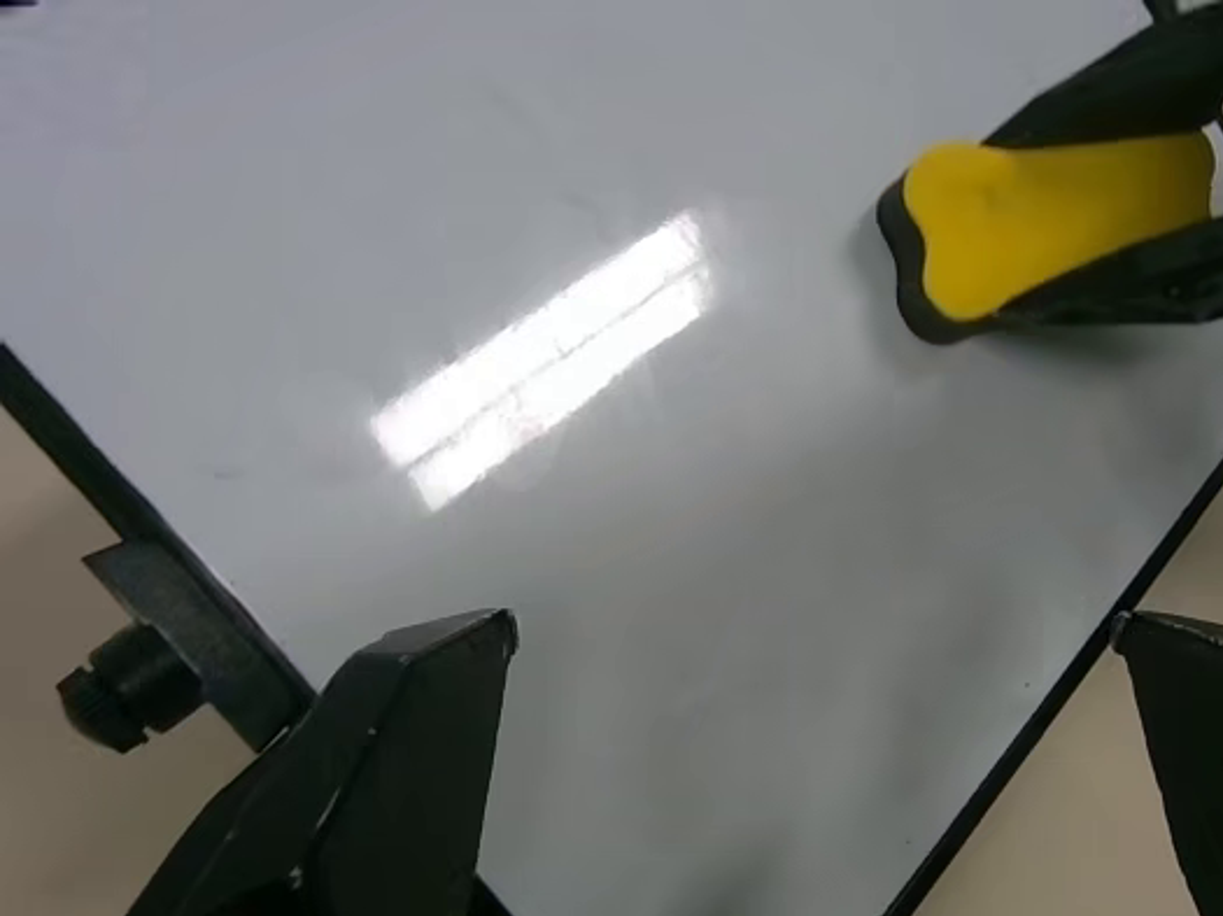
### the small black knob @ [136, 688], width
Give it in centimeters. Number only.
1.3

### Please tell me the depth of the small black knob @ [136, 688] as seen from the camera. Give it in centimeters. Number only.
10.6

